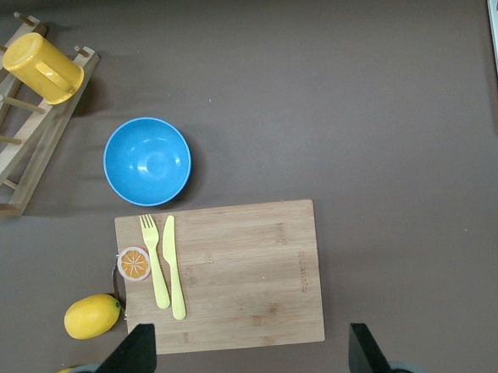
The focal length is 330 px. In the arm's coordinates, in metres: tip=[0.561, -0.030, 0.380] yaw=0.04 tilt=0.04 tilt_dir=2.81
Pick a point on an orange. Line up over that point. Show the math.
Orange: pixel (132, 261)
Spot straight below the gripper: (275, 227)
Gap right in the picture ~ -0.237 m
Gap up in the picture ~ -0.052 m
Picture right, in the arm's axes = (cos(yaw), sin(yaw)) = (cos(0.04), sin(0.04)) = (0.999, 0.040)
Picture up, in the arm's axes = (-sin(yaw), cos(yaw)) = (-0.040, 0.999)
Move = gap right * picture right + gap up * picture up = -0.237 * (0.999, 0.040) + (-0.052) * (-0.040, 0.999) = (-0.235, -0.061) m
New position = tip + move = (0.561, -0.030) + (-0.235, -0.061) = (0.326, -0.091) m
Distance to move = sqrt((-0.235)**2 + (-0.061)**2) = 0.243 m
Already lined up (within 0.02 m)? 0.243 >= 0.02, so no
